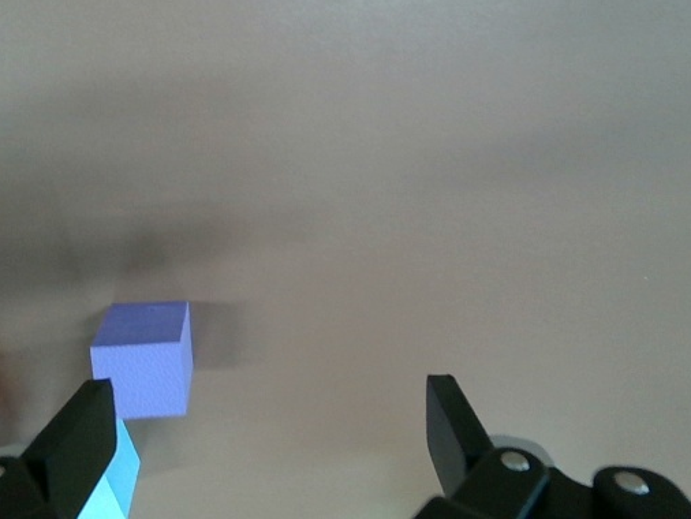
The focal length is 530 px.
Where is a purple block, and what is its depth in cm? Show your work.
Position in the image: (141, 348)
Endpoints: (139, 304), (143, 417)
Size in the image = sqrt((143 - 139)**2 + (417 - 304)**2) = 113 px
Real size ~ 8.1 cm
Distance = focal length * real size / size in the image = 530 * 8.1 / 113 = 38.0 cm
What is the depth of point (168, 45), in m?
0.357
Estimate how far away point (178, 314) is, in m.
0.395
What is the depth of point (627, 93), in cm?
40.5
